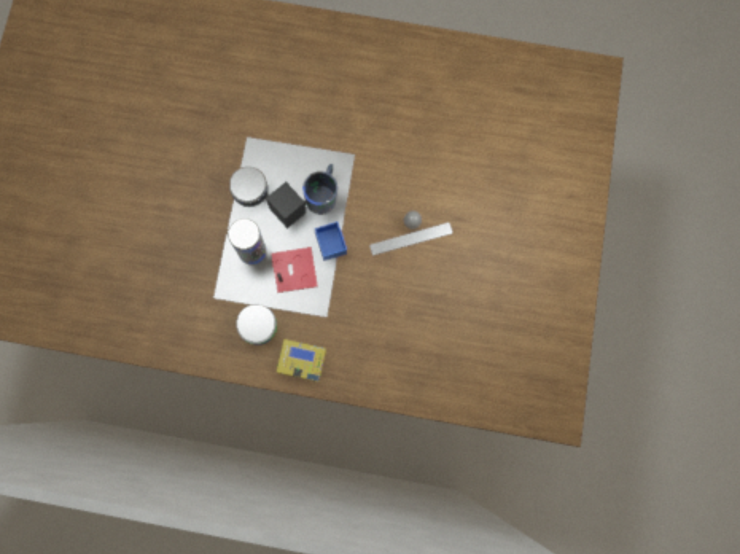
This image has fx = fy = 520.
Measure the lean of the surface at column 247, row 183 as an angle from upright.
90 deg
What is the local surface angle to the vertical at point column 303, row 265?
87 deg
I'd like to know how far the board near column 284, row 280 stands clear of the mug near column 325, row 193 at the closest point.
0.078 m
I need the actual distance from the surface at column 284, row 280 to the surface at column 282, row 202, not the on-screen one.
0.167 m
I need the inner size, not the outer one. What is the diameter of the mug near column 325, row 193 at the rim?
0.068 m
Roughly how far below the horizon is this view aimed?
75 deg
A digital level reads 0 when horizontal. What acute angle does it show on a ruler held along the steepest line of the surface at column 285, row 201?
1 deg
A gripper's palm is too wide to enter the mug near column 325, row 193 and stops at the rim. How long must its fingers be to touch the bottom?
0.061 m
